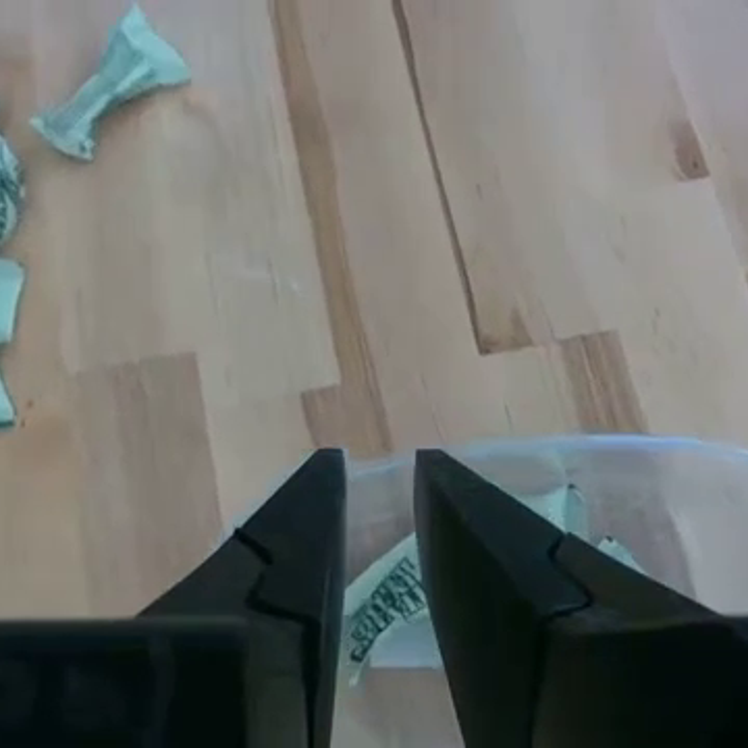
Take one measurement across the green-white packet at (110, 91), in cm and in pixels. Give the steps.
True size ≈ 5.3 cm
Endpoints: (56, 147), (163, 39)
Apparent size = √((163 − 56)² + (147 − 39)²) = 152 px
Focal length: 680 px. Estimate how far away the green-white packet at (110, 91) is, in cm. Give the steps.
Depth = focal length × true size ÷ apparent size = 680 × 5.3 ÷ 152 = 23.7 cm
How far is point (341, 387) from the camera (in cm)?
21.0
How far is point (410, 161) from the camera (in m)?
0.226
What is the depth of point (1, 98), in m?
0.239
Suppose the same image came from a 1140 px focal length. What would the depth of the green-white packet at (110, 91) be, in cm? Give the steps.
Depth = focal length × true size ÷ apparent size = 1140 × 5.3 ÷ 152 = 39.8 cm
